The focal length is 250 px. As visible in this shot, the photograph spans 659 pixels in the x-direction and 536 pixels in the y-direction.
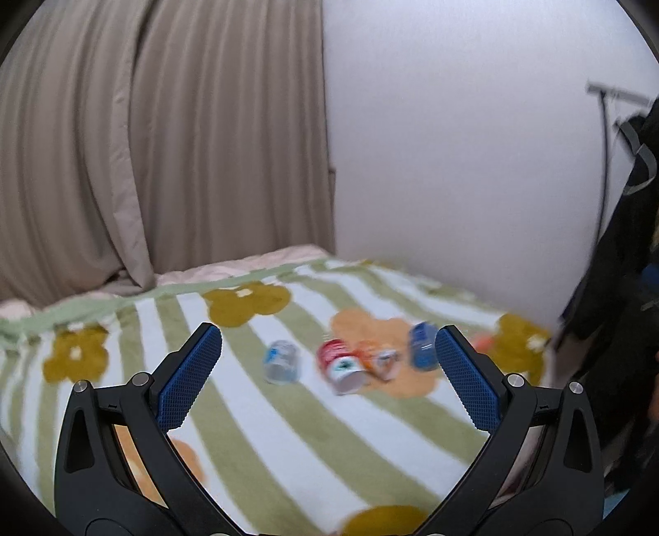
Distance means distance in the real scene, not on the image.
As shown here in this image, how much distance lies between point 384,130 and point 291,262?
25.41 inches

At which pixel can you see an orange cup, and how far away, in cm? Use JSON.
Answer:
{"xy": [381, 360], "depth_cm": 39.0}

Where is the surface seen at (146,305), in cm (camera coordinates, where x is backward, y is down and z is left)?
(-54.9, 12.8, 49.8)

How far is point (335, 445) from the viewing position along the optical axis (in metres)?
0.293

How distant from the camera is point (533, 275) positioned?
0.572 meters

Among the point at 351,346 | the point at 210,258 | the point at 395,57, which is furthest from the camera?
the point at 210,258

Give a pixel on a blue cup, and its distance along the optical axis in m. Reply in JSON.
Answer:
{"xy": [422, 350], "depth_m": 0.406}

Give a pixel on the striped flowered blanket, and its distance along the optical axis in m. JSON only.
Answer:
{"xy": [288, 445], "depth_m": 0.289}

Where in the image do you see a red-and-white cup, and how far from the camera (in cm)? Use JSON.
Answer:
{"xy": [341, 366], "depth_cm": 37.9}

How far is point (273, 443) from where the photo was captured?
289 millimetres

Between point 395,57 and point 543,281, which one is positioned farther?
point 395,57

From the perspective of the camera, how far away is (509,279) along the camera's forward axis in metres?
0.643

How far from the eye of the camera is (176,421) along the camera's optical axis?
61 millimetres

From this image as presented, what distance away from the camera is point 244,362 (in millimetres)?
436

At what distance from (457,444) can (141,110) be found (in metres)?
1.271

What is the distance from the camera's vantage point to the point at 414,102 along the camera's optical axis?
743 mm

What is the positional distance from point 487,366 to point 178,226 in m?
1.039

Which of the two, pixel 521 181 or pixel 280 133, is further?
pixel 280 133

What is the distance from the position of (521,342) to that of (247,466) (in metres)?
0.557

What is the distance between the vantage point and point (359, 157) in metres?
1.020

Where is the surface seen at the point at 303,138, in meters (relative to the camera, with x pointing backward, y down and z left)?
(-1.097, -0.568, 0.118)

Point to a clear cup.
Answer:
(281, 362)
